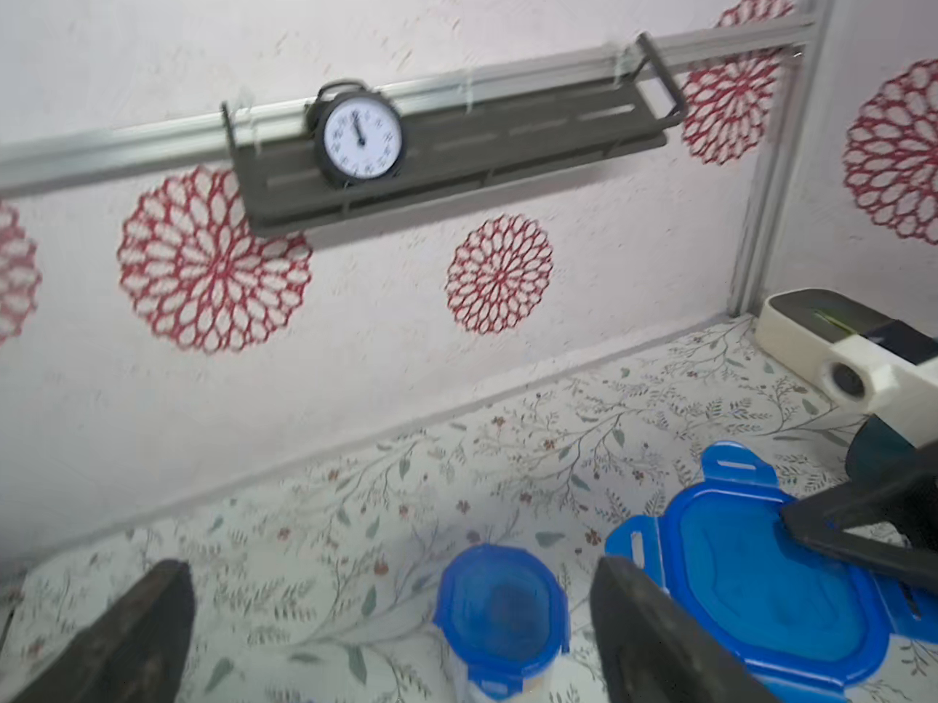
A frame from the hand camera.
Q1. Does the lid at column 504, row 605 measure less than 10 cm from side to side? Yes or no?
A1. Yes.

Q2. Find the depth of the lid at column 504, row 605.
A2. 32.1 cm.

